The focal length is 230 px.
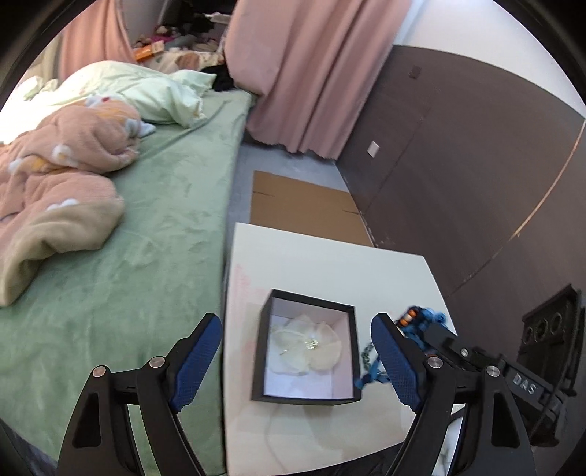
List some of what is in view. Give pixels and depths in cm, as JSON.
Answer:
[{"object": "white worktop", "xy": [330, 271], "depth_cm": 36.5}, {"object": "dark wall", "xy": [458, 165], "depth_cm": 69.0}, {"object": "pale pouch", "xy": [308, 346], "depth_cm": 26.0}, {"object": "green bed", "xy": [154, 256], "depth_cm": 26.9}]

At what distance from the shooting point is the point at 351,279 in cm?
36.9

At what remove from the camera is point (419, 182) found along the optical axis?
91.1cm

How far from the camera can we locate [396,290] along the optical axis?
0.387 meters

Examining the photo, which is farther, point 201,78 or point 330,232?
point 330,232

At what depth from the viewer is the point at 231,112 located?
29.01 inches

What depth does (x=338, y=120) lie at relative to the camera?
54.91 inches

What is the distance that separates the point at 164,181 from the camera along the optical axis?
0.372m

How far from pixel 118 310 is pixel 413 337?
1.018ft

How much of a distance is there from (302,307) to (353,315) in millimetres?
62

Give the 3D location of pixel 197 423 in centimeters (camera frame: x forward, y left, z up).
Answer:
(16.7, 10.0, -17.4)

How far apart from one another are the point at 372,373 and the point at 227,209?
353mm

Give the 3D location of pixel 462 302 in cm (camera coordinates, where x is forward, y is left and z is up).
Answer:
(64.0, -60.9, -17.5)

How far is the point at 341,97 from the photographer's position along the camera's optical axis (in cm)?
126.5

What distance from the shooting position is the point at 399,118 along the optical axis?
1036 mm

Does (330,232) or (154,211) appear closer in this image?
(154,211)

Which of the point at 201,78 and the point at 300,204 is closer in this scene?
the point at 201,78

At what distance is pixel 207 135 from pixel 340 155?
1.386 metres
